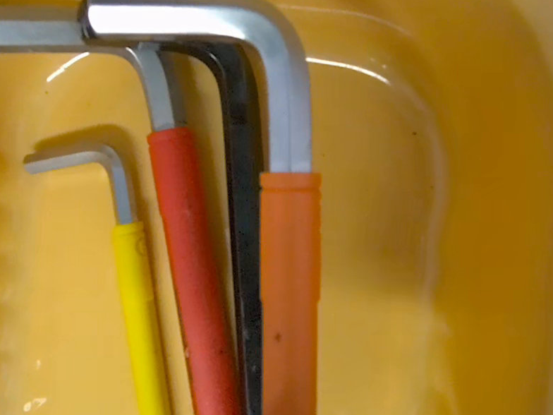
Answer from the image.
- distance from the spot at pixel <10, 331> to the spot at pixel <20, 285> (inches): 0.6
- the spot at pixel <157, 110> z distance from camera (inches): 5.3
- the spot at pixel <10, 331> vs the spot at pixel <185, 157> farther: spot at pixel <10, 331>
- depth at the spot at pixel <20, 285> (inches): 6.2
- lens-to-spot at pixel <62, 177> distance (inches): 6.0
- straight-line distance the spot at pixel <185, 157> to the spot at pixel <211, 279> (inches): 1.3
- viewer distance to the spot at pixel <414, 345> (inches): 5.4
